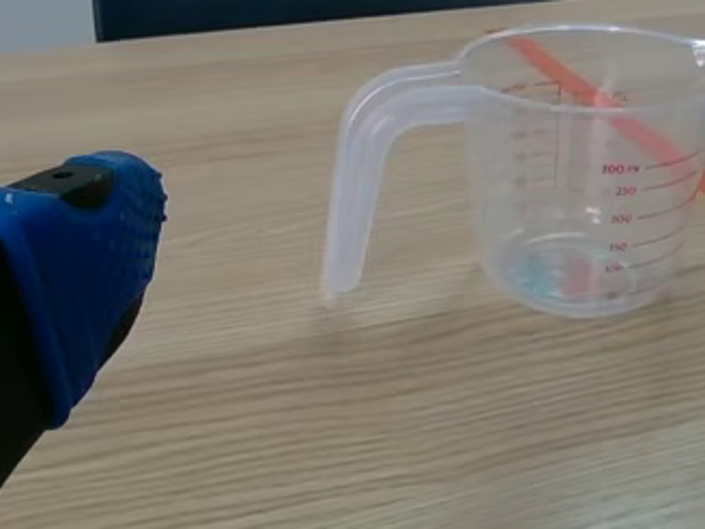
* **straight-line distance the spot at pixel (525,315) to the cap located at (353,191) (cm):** no cap visible
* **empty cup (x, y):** (590,168)
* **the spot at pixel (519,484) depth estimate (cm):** 23
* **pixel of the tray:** not found
